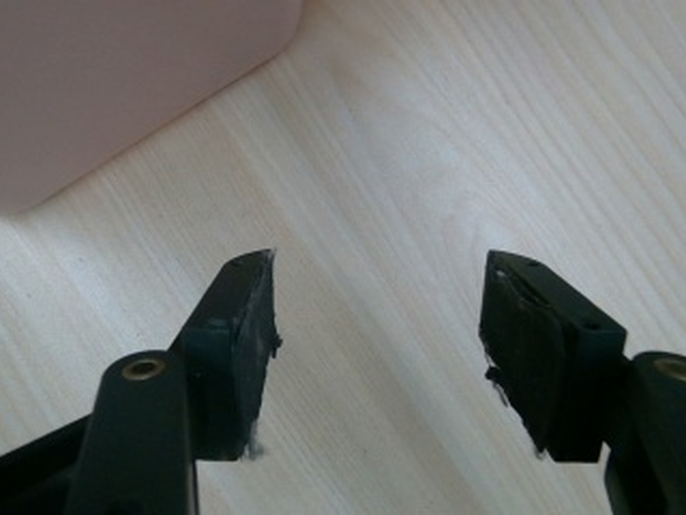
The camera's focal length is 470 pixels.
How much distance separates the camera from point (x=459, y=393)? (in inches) 7.6 in.
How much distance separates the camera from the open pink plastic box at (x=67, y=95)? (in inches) 4.9 in.
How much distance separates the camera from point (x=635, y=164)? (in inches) 8.3 in.
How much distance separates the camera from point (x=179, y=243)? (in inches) 7.1 in.
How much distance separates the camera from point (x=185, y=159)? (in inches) 7.2 in.
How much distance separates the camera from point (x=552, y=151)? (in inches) 8.1 in.
